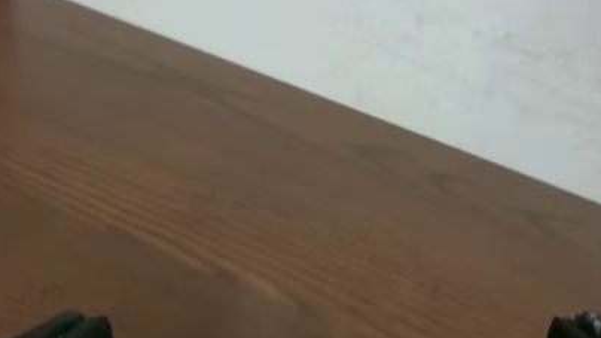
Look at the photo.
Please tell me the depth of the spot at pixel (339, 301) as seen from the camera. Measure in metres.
around 0.340 metres
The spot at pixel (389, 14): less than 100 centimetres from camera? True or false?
true
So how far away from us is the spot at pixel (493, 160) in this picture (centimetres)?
around 59.6 centimetres
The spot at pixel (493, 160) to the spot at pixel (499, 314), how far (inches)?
around 10.8 inches
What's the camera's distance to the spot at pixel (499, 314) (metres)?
around 0.370 metres
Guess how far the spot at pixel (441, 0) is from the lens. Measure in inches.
around 20.9 inches
